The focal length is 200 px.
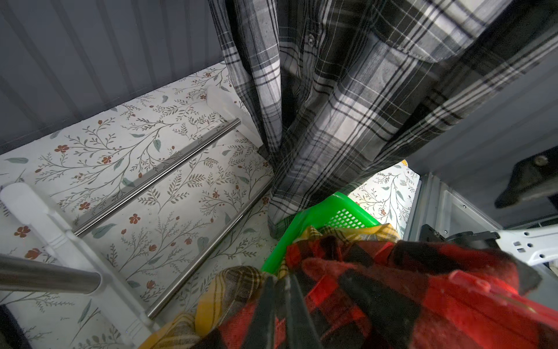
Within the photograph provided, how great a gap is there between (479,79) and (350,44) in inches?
4.56

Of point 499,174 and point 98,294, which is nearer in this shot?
point 98,294

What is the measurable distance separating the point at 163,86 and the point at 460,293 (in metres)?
0.619

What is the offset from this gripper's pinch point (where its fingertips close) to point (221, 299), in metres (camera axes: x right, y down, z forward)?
(-0.066, 0.083, 0.129)

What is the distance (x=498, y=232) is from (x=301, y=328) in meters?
0.496

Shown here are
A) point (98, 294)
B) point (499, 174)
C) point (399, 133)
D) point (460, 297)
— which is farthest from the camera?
point (499, 174)

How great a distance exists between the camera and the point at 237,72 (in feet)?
0.907

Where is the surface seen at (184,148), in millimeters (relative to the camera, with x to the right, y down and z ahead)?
(-209, -54, 433)

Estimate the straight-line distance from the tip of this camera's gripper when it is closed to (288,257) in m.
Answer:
0.205

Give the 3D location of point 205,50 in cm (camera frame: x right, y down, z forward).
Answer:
(-20.7, -32.6, 54.9)

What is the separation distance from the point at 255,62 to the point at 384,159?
7.68 inches

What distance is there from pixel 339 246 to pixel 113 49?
1.733 ft

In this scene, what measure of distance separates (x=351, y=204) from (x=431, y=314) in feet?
0.949

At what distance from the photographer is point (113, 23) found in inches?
13.90

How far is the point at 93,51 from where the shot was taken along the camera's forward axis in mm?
354

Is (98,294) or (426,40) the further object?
(98,294)

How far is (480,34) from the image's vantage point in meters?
0.157

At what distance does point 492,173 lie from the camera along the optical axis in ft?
1.829

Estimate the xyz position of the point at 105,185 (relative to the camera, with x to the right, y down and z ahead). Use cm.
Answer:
(-31.1, 1.9, 35.1)

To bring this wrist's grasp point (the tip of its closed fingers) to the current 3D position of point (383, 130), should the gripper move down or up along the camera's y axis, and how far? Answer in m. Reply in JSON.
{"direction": "up", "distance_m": 0.095}

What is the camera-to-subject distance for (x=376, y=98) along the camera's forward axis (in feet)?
0.648

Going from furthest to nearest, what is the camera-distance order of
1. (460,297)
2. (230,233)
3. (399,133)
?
1. (230,233)
2. (399,133)
3. (460,297)

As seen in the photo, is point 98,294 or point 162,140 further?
point 162,140

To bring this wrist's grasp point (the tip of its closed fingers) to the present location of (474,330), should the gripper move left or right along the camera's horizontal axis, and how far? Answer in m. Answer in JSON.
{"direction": "right", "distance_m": 0.082}

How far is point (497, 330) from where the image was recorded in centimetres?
8.0

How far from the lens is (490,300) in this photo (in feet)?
0.281

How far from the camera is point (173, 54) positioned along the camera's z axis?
18.97 inches
